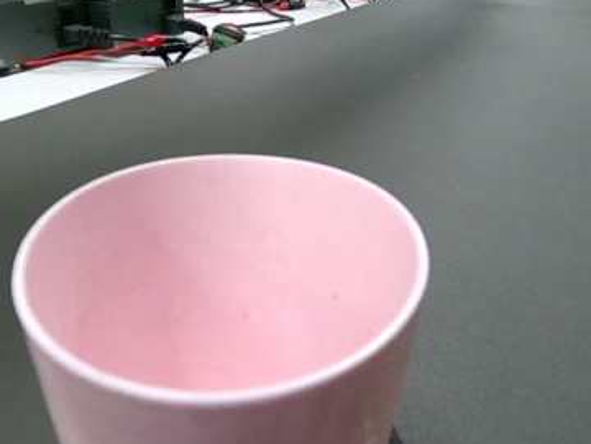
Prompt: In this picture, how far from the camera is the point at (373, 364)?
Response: 9 cm

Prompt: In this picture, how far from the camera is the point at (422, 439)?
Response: 18 cm

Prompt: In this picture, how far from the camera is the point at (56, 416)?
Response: 10 cm

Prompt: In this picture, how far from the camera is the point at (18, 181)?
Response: 34 cm

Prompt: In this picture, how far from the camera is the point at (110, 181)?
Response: 13 cm

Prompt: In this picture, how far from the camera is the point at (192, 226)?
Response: 14 cm

